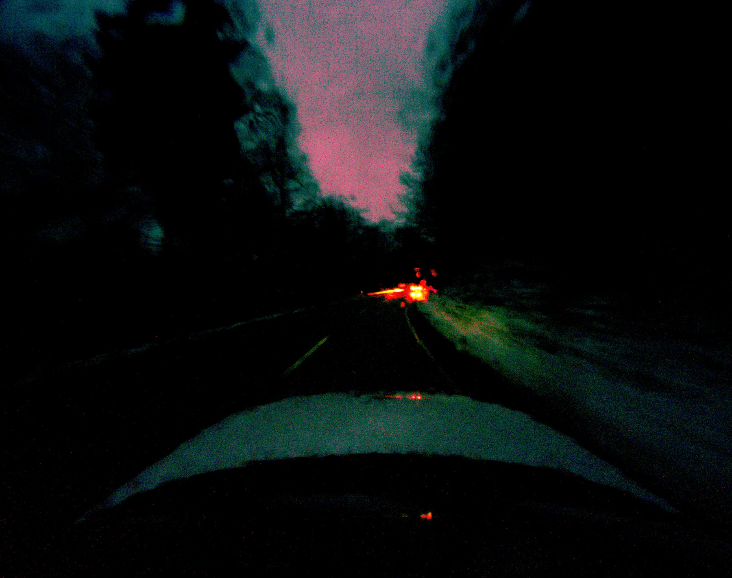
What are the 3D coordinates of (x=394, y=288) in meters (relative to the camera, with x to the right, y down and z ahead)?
(5.40, 0.27, 64.15)

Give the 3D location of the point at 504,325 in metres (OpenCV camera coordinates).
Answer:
(3.80, 1.07, 7.80)

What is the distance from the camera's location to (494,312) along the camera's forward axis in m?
9.06

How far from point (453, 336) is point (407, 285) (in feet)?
176

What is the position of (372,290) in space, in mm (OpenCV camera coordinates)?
(318, 557, 52934)

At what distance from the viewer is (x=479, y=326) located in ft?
29.4

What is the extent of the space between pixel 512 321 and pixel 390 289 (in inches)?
2100

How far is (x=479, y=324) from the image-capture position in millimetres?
9071

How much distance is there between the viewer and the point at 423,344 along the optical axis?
7.33 m

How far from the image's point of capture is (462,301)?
13159 millimetres

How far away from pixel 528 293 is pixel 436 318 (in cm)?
533

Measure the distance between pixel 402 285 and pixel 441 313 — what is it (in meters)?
56.7

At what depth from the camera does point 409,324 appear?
1132 cm

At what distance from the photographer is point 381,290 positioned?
194ft

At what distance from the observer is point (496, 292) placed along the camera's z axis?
9670mm

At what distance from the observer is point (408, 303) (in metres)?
24.7

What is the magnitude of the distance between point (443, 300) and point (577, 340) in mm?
12573
